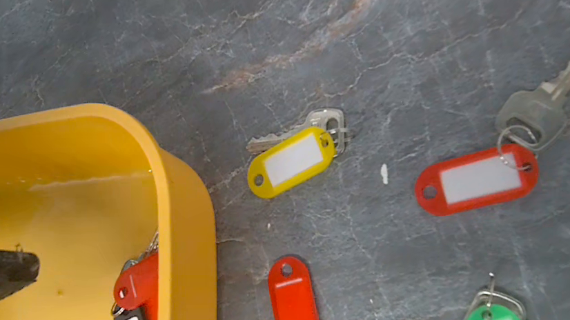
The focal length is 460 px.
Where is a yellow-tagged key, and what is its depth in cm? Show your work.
Position in the image: (299, 158)
Edges: (249, 185), (333, 139)
Apparent size = sqrt((333 - 249)^2 + (185 - 139)^2) = 96 px
True size ≈ 4.9 cm
Depth = focal length * true size / apparent size = 460 * 4.9 / 96 = 23.5 cm
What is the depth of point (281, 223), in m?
0.238
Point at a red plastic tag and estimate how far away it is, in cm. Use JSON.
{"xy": [290, 276], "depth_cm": 23.0}
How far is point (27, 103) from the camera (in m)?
0.322
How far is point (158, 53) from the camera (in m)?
0.281
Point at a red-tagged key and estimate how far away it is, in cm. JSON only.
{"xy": [488, 178], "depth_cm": 19.9}
